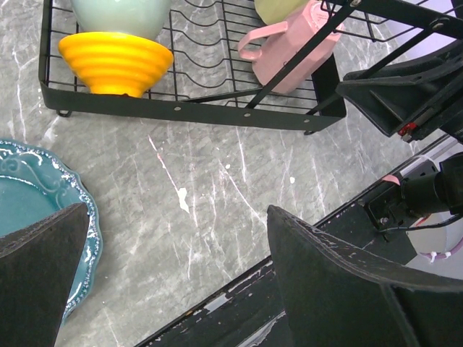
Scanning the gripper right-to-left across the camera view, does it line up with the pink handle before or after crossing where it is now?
before
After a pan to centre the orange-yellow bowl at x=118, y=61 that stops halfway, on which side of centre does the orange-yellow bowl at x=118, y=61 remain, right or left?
left
